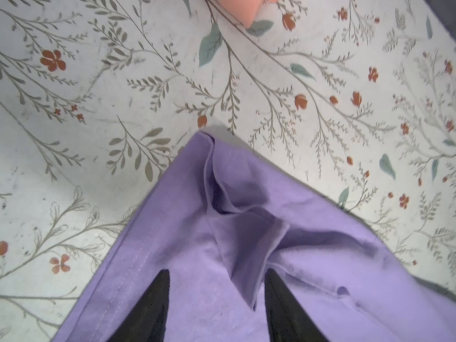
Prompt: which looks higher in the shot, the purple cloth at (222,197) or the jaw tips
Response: The purple cloth at (222,197).

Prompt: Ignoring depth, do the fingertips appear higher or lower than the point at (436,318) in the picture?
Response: Higher.

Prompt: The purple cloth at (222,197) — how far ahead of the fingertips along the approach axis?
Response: ~6.7 cm.

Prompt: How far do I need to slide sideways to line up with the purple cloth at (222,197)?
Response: Right: 0.7 cm.

